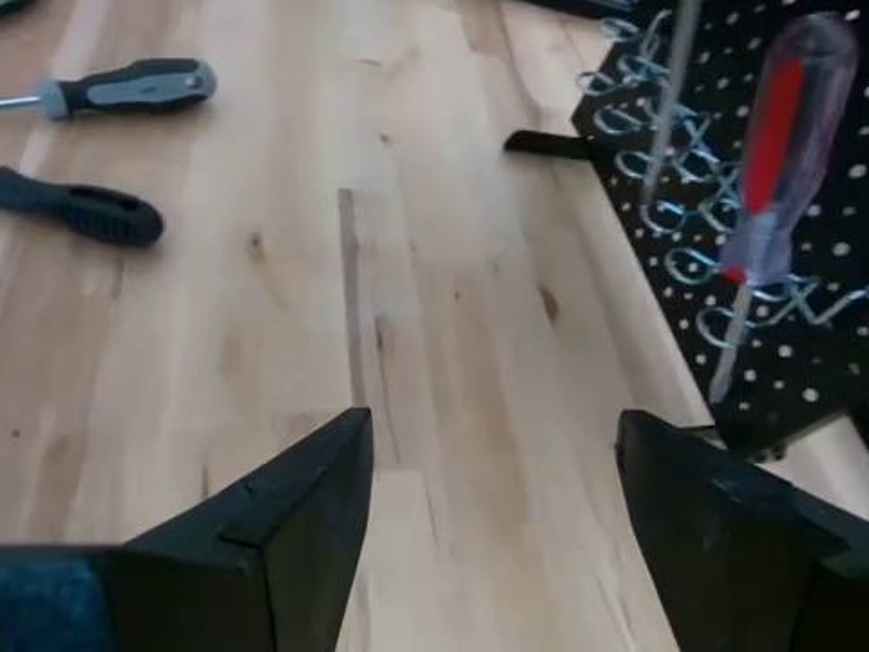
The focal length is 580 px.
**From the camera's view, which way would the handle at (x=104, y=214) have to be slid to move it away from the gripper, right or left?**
left

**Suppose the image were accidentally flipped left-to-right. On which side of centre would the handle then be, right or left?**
right

